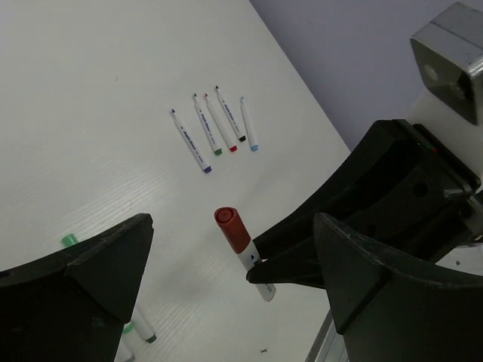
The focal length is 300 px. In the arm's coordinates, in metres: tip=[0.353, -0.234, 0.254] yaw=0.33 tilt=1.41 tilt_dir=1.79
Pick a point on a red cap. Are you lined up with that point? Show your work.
Red cap: pixel (227, 216)
Where the gripper would land, going straight down: (232, 217)
Offset right in the image ≈ -0.003 m
Offset up in the image ≈ 0.000 m
Image right, in the arm's axes = (cos(yaw), sin(yaw)) = (cos(0.33), sin(0.33)) = (0.946, 0.324)
Image up, in the arm's axes = (-sin(yaw), cos(yaw)) = (-0.324, 0.946)
Move = offset right × image right + offset up × image up = -0.003 × (0.946, 0.324) + 0.000 × (-0.324, 0.946) = (-0.003, -0.001) m
New position = tip + move = (0.353, -0.234) + (-0.003, -0.001) = (0.350, -0.235) m
Length of the move = √((-0.003)² + (-0.001)²) = 0.003 m
Lined up (within 0.02 m)? 0.003 < 0.02, so yes
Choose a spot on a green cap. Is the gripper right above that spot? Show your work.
Green cap: pixel (68, 239)
Where the gripper would land, going straight down: (232, 217)
Offset right in the image ≈ -0.054 m
Offset up in the image ≈ 0.039 m, ignoring height (the point only appears below the landing spot because of the viewpoint)
Image right, in the arm's axes = (cos(yaw), sin(yaw)) = (cos(0.33), sin(0.33)) = (0.946, 0.324)
Image up, in the arm's axes = (-sin(yaw), cos(yaw)) = (-0.324, 0.946)
Move = offset right × image right + offset up × image up = -0.054 × (0.946, 0.324) + 0.039 × (-0.324, 0.946) = (-0.064, 0.019) m
New position = tip + move = (0.353, -0.234) + (-0.064, 0.019) = (0.289, -0.215) m
Length of the move = √((-0.064)² + 0.019²) = 0.067 m
Lined up (within 0.02 m)? 0.067 ≥ 0.02, so no
